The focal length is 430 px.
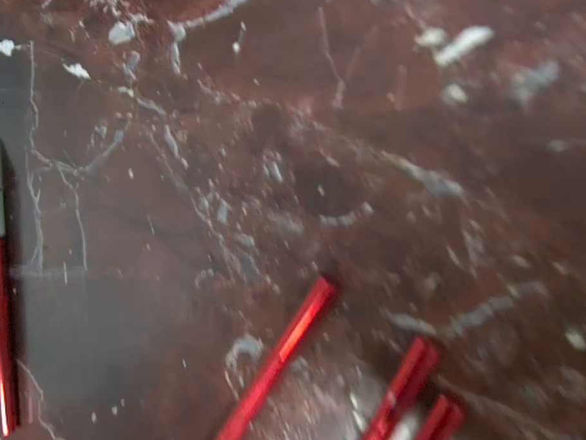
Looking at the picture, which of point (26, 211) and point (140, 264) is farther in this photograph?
point (26, 211)

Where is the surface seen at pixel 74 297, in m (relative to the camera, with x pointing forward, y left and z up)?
(0.183, 0.096, -0.032)

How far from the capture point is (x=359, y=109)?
0.123m

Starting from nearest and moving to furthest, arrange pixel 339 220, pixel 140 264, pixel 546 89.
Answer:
pixel 546 89 < pixel 339 220 < pixel 140 264

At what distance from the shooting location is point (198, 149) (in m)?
0.148

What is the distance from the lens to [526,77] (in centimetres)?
10.5

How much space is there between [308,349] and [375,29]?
87 millimetres

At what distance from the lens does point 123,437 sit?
0.175 meters

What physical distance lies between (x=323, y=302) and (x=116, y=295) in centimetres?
9.2

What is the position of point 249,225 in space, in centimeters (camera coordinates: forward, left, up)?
(14.0, 1.5, -0.2)

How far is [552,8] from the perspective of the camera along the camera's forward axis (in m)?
0.102

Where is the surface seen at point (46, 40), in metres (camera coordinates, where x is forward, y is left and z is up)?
(0.180, 0.103, 0.069)

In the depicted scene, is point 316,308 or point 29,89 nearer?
point 316,308

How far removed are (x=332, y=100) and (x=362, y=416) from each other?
8.6 cm

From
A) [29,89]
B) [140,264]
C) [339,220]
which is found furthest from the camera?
[29,89]

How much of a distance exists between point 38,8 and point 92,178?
7.2cm

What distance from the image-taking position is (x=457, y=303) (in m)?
0.113

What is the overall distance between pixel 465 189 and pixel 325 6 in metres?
0.061

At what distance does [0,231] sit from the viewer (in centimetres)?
20.0

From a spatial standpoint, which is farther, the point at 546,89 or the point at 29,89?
the point at 29,89

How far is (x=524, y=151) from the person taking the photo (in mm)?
105

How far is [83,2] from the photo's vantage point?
0.169 m

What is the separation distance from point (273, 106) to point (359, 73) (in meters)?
0.028
